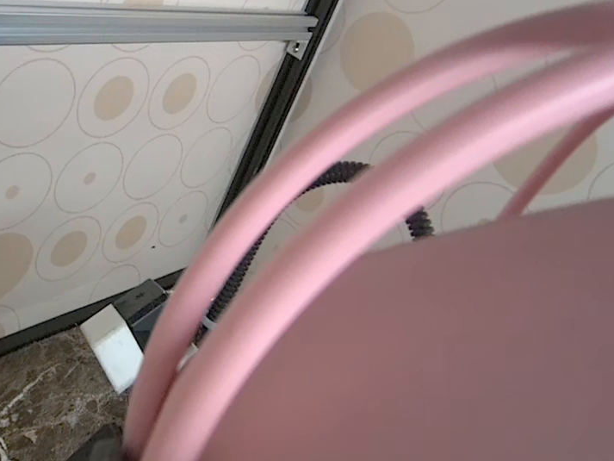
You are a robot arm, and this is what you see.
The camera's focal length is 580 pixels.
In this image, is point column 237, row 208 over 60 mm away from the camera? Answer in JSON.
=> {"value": true}
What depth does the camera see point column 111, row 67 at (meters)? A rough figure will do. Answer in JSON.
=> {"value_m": 0.61}
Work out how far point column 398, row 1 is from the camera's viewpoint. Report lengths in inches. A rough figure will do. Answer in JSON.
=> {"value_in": 32}
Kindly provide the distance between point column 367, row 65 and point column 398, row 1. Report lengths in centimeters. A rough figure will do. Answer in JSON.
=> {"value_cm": 9}
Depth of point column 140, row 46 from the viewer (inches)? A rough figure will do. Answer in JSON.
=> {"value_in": 25}
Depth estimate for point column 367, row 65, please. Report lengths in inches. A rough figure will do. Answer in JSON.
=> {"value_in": 33}
